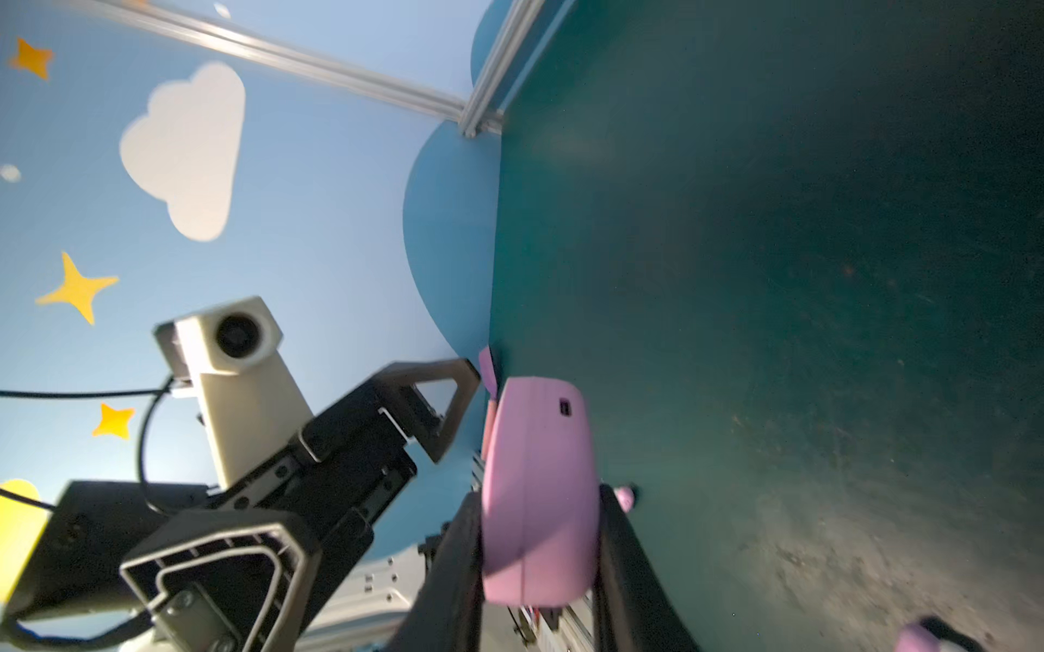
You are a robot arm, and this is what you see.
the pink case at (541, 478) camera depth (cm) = 7.9
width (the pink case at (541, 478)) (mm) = 25
